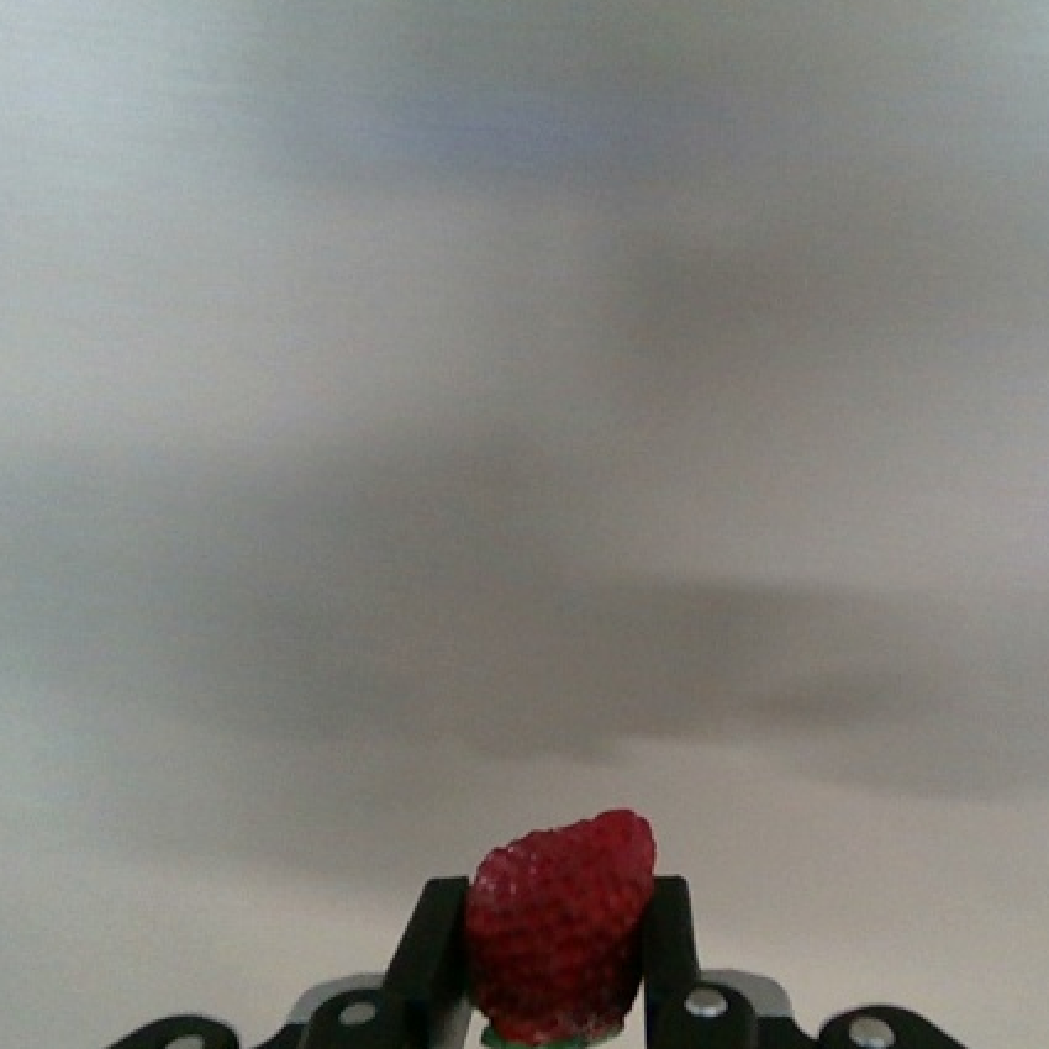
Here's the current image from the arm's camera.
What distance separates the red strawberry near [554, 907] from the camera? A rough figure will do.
~13 cm
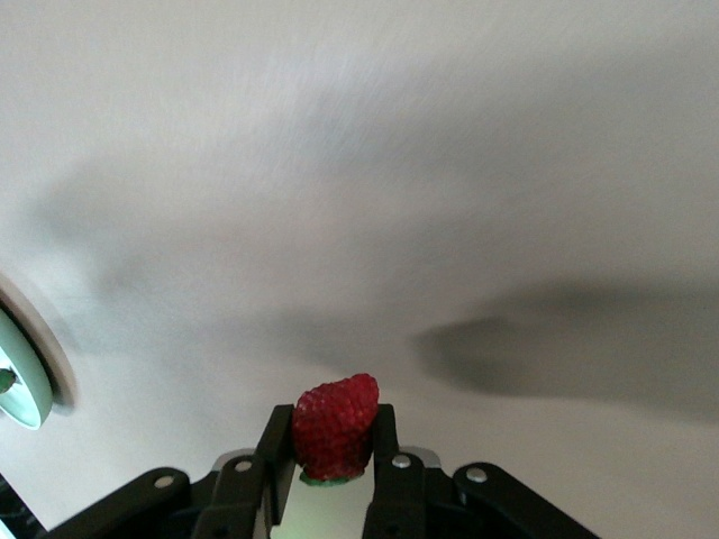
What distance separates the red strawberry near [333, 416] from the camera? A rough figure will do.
~14 cm
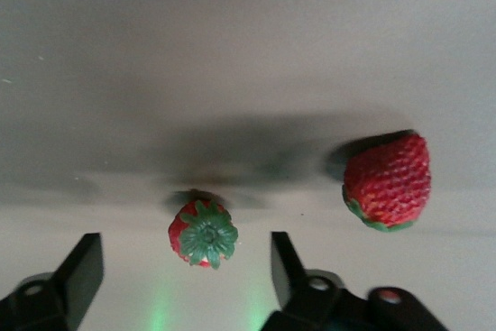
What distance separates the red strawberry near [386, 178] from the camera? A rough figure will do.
~13 cm
